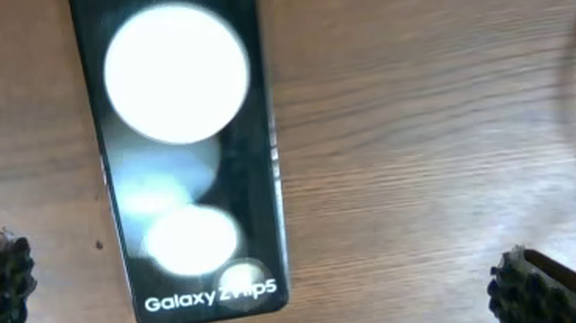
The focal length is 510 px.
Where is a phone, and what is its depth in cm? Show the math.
Position in the image: (160, 0)
Opposite edges: (100, 146), (273, 122)
Size in pixels = sqrt((273 - 100)**2 + (146 - 122)**2) = 175 px
Actual size ~ 7.4 cm
Depth = focal length * actual size / size in pixels = 510 * 7.4 / 175 = 21.6 cm
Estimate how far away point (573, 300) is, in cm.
7.7
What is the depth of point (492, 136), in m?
0.240
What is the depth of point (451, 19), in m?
0.224
